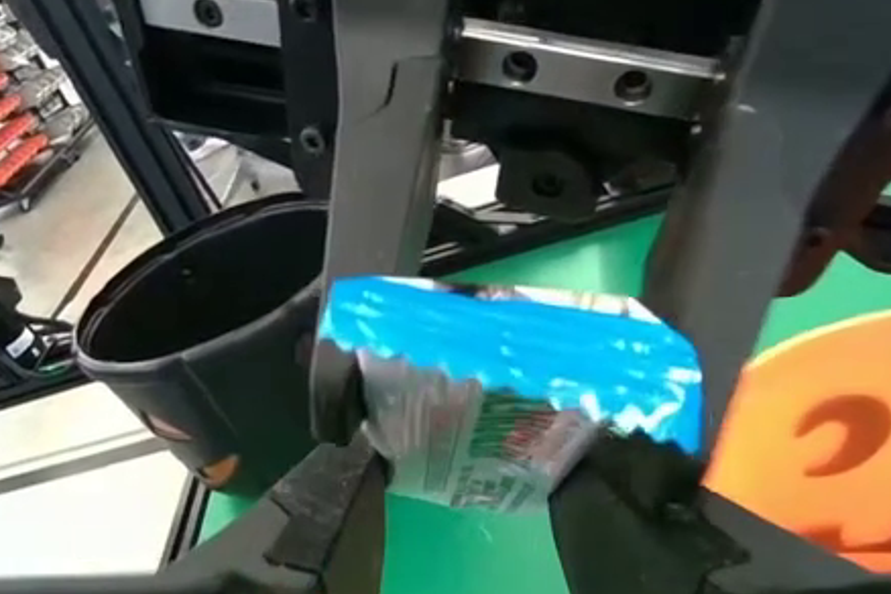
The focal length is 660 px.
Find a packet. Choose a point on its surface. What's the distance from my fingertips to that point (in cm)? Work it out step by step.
Where the fingertips would meet: pixel (461, 447), depth ≈ 10.9 cm
Packet: pixel (511, 369), depth ≈ 7.3 cm
Forward = object depth - fingertip depth = 7.3 - 10.9 = -3.6 cm
Right of the fingertips ≈ 0.2 cm
Down from the fingertips ≈ -1.5 cm
Total distance = √(forward² + right² + down²) = √((-3.6)² + 0.2² + (-1.5)²) = 3.9 cm
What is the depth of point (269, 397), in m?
0.33
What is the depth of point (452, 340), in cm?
7.5
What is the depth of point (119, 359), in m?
0.39
